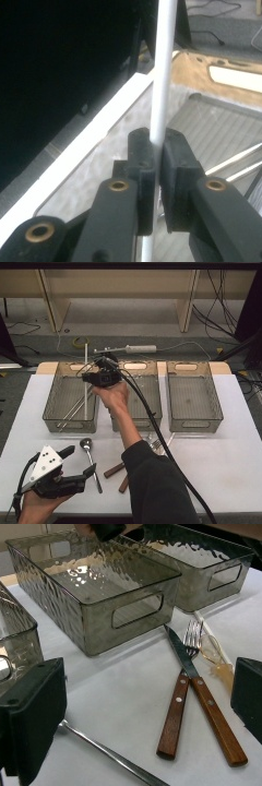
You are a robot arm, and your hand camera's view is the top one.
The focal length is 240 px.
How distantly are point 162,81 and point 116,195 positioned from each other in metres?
0.045

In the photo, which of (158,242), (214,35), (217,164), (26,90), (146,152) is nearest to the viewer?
(146,152)

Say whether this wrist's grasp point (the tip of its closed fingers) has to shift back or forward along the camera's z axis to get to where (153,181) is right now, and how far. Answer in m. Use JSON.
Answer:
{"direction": "back", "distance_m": 0.035}

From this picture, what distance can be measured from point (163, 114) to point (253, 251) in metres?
0.056

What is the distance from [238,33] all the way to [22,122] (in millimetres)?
1362

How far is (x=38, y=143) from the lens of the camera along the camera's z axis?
50.01 inches

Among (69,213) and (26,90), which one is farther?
(26,90)

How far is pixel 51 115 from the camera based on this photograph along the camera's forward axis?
4.131ft

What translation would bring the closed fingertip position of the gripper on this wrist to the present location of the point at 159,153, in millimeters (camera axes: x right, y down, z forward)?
(2, 2, -19)

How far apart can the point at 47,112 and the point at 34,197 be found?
0.950 m

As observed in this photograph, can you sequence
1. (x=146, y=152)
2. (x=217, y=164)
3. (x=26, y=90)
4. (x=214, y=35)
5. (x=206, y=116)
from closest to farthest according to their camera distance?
(x=146, y=152) → (x=217, y=164) → (x=206, y=116) → (x=26, y=90) → (x=214, y=35)

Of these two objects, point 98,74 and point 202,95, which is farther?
point 98,74

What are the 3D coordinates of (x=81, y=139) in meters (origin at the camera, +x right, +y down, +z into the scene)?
(-0.081, 0.013, 0.390)

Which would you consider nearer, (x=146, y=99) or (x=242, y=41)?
(x=146, y=99)

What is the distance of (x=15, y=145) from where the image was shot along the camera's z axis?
1.174 metres

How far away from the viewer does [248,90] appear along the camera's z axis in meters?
0.280

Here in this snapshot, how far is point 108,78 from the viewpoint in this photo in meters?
1.450

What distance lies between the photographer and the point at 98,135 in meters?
0.380

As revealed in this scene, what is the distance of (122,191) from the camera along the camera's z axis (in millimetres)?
67

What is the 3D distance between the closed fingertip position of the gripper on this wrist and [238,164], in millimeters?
185

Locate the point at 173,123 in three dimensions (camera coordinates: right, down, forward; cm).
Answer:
(5.9, -1.0, 33.1)

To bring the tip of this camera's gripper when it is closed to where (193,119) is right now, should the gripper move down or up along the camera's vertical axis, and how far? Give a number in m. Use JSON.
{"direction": "up", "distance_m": 0.022}

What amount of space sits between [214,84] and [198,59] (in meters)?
0.042

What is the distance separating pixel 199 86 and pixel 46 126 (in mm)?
1078

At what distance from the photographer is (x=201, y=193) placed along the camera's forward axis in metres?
0.066

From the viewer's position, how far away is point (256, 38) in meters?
1.375

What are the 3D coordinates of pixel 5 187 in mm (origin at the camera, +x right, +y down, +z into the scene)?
(-652, 291, 1227)
